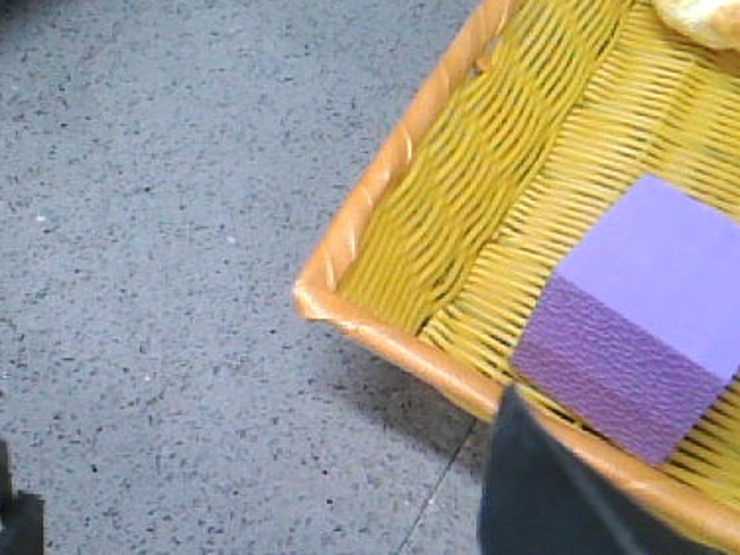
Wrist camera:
Input: What's the biggest dimension of the purple block (inches)?
Output: 3.2 in
